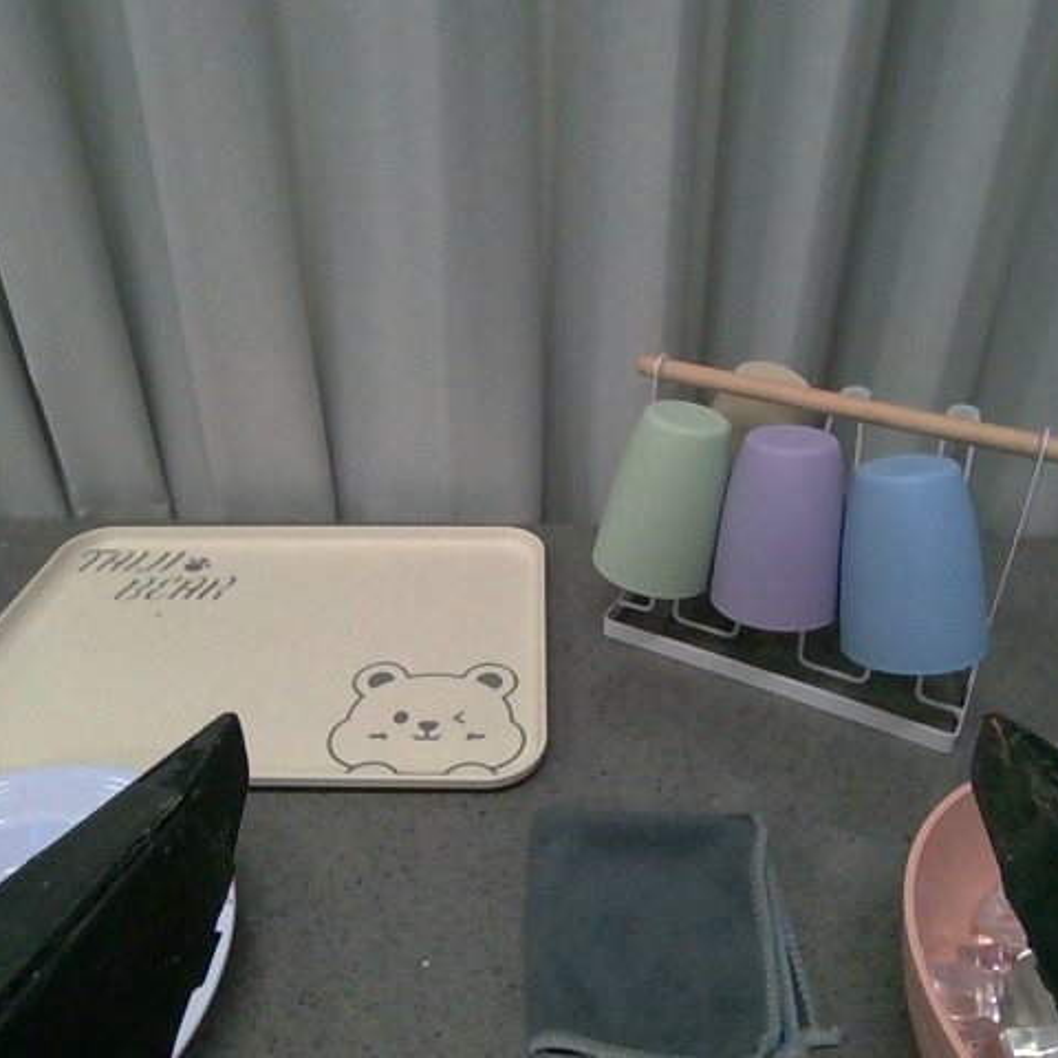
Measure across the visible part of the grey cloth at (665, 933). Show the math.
Physical size ≈ 12.2 cm
Endpoints: (525, 933), (792, 933)
Apparent size = 792 - 525 = 267 px
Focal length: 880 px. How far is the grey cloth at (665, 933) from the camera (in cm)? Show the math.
Depth = focal length · physical size / apparent size = 880 · 12.2 / 267 = 40.2 cm
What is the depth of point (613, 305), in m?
0.66
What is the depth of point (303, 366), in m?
0.68
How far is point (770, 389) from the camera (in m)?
0.53
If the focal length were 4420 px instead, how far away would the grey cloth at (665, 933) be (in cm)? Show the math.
Depth = focal length · physical size / apparent size = 4420 · 12.2 / 267 = 202.0 cm
